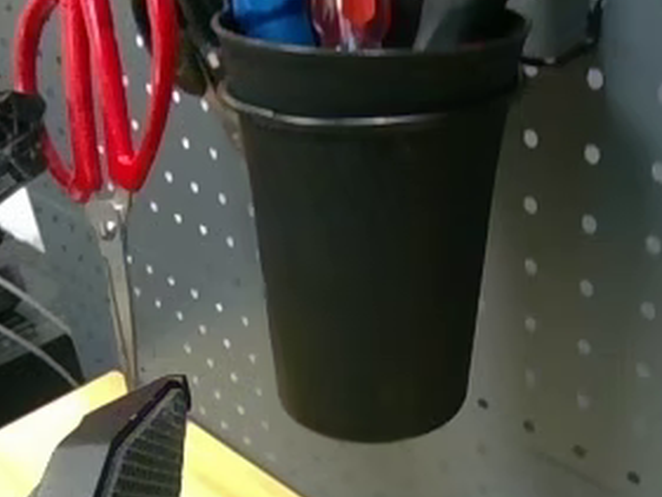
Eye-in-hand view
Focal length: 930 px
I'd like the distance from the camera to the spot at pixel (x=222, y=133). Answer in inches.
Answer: 16.5
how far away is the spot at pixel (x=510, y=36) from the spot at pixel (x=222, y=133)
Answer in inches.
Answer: 7.8
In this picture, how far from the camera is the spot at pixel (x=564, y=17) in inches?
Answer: 11.0
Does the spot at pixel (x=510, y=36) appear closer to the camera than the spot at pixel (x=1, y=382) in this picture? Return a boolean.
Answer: True
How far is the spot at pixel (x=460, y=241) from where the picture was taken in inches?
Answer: 10.0
